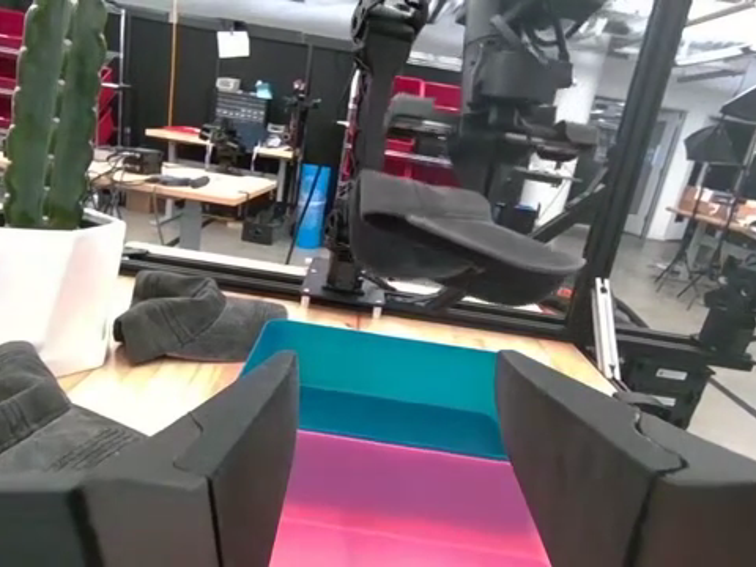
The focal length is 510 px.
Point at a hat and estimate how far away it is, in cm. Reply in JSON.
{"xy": [183, 322], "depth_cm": 56.5}
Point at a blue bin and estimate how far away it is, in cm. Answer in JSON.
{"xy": [392, 391], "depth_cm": 53.8}
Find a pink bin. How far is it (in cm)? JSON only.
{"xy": [392, 504], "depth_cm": 35.7}
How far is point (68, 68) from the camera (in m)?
0.429
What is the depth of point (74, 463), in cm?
34.4
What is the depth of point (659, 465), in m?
0.060
